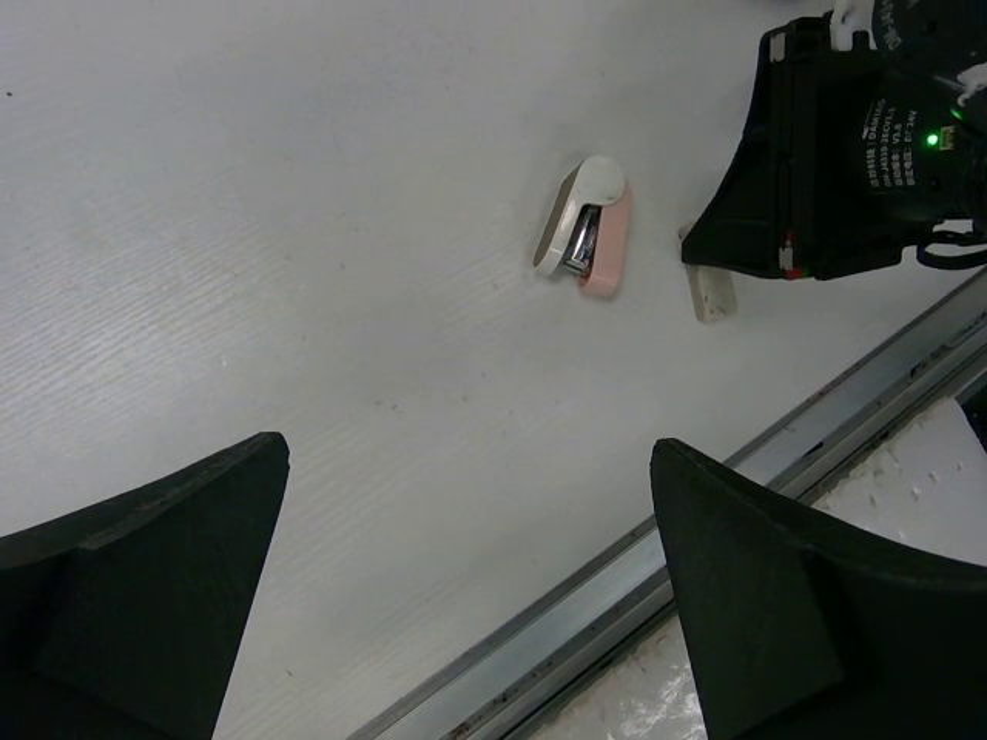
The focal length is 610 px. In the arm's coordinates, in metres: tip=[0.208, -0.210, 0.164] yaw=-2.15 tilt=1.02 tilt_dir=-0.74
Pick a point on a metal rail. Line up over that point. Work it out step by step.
Metal rail: at (790, 444)
Where the gripper would land: (399, 450)
Gap right in the image ~ 0.227 m
Gap up in the image ~ 0.004 m
Image right, in the arm's axes = (cos(yaw), sin(yaw)) = (cos(-2.15), sin(-2.15)) = (-0.547, -0.837)
Image up, in the arm's axes = (-sin(yaw), cos(yaw)) = (0.837, -0.547)
Move = gap right * image right + gap up * image up = 0.227 * (-0.547, -0.837) + 0.004 * (0.837, -0.547) = (-0.121, -0.192) m
New position = tip + move = (0.208, -0.210) + (-0.121, -0.192) = (0.087, -0.402) m
Distance to move = sqrt((-0.121)**2 + (-0.192)**2) = 0.227 m
Lined up before the move (within 0.02 m)? 0.227 >= 0.02, so no
